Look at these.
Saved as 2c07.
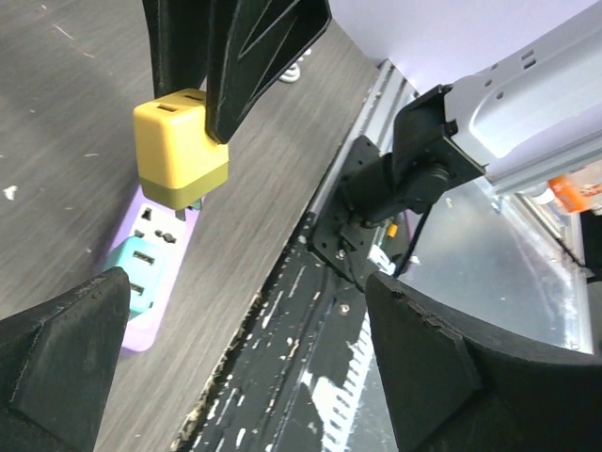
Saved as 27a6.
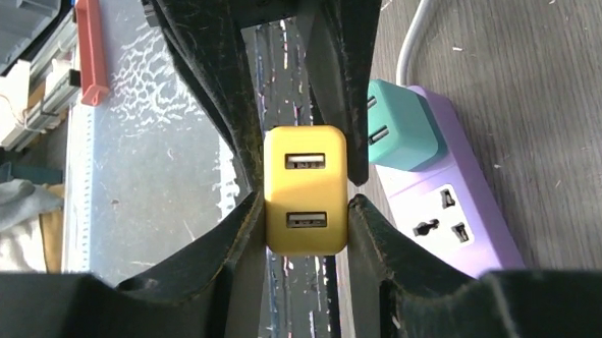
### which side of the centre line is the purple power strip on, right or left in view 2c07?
left

